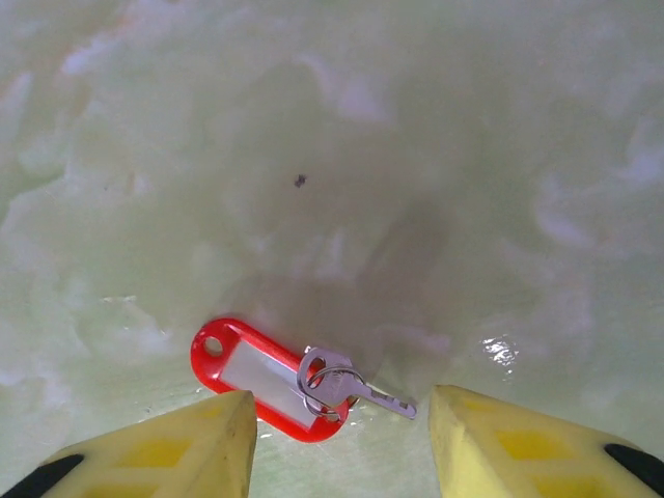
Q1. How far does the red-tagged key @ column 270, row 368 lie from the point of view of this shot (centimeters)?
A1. The depth is 11.6 centimeters.

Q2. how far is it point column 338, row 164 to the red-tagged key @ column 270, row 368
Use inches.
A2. Somewhere around 2.4 inches.

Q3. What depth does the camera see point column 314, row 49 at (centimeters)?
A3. I'd estimate 10.4 centimeters.

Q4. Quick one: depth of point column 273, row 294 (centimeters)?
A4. Depth: 11.4 centimeters.

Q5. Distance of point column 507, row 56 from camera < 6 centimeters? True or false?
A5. false

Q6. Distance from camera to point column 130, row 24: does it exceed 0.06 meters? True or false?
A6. true

